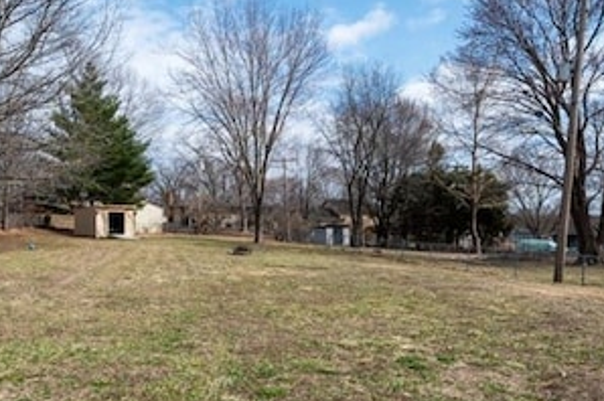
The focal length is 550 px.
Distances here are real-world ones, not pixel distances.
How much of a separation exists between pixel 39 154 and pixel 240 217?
1310 inches

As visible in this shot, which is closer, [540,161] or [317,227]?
[540,161]

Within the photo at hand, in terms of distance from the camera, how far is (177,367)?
5009mm

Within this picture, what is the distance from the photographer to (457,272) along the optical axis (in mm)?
17709

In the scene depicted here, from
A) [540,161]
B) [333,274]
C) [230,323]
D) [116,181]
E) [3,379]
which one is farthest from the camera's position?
[116,181]

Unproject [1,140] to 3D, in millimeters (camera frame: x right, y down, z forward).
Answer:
(-9899, -1955, 16925)

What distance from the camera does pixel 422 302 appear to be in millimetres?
9860

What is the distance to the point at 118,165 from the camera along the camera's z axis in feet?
112

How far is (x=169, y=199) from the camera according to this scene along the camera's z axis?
5645 cm

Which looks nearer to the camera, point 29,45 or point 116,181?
point 29,45

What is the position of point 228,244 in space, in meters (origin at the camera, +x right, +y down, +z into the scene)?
(-4.25, 2.46, 30.08)

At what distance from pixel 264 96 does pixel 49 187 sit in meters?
13.0

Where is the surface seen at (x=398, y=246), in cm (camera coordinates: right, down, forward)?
(742, 381, 4578)

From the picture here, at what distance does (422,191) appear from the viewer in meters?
42.7

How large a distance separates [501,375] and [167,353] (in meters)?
3.22

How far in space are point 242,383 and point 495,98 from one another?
2234 cm

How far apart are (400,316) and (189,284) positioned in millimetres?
4755

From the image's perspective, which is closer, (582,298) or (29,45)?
(582,298)

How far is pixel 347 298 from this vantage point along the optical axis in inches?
390

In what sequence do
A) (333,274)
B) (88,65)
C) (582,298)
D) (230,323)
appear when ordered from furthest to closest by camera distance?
(88,65) → (333,274) → (582,298) → (230,323)

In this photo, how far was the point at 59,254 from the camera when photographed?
1760 cm

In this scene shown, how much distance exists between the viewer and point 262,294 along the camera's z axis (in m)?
10.1

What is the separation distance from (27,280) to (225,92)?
73.7 ft
